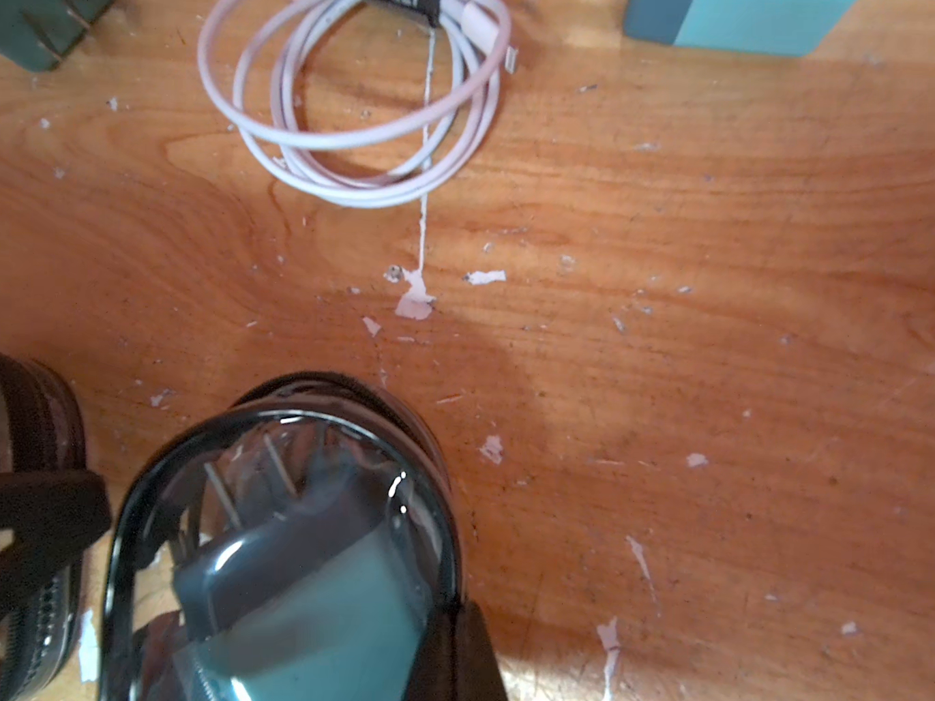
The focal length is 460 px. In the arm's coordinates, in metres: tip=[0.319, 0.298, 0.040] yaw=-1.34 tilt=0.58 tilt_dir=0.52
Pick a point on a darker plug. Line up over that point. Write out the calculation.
Darker plug: pixel (20, 11)
Spot straight below the gripper: (477, 581)
Gap right in the picture ≈ -0.139 m
Gap up in the picture ≈ 0.156 m
Picture right, in the arm's axes = (cos(yaw), sin(yaw)) = (cos(-1.34), sin(-1.34)) = (0.229, -0.973)
Picture up, in the arm's axes = (-sin(yaw), cos(yaw)) = (0.973, 0.229)
Move = gap right × picture right + gap up × picture up = -0.139 × (0.229, -0.973) + 0.156 × (0.973, 0.229) = (0.120, 0.171) m
New position = tip + move = (0.319, 0.298) + (0.120, 0.171) = (0.439, 0.469) m
Length of the move = √(0.120² + 0.171²) = 0.209 m
Lined up before the move (within 0.02 m)? 0.209 ≥ 0.02, so no
